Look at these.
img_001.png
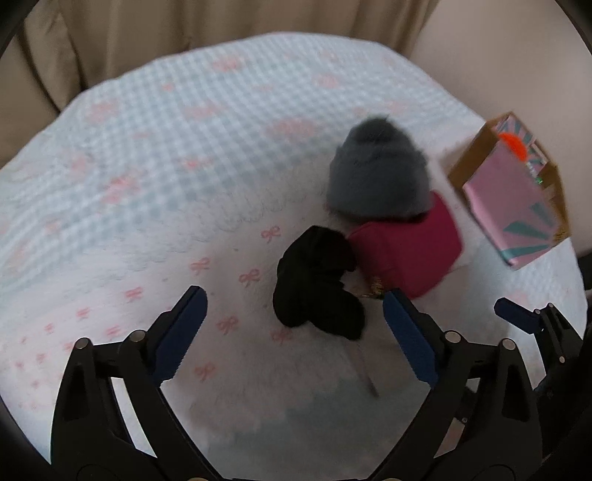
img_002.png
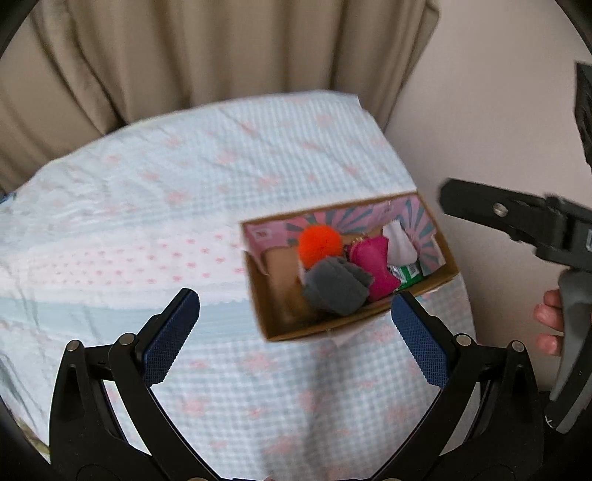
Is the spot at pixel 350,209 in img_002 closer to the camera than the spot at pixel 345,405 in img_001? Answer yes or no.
No.
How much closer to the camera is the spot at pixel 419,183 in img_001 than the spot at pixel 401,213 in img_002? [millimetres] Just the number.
273
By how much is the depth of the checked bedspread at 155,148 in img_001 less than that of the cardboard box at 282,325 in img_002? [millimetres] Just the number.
150
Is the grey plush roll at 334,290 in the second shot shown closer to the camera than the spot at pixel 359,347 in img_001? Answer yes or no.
No.
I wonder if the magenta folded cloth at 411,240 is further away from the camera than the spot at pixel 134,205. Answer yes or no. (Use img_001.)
No.
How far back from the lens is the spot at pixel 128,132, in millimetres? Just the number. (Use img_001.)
202
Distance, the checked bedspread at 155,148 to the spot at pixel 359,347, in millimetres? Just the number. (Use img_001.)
267
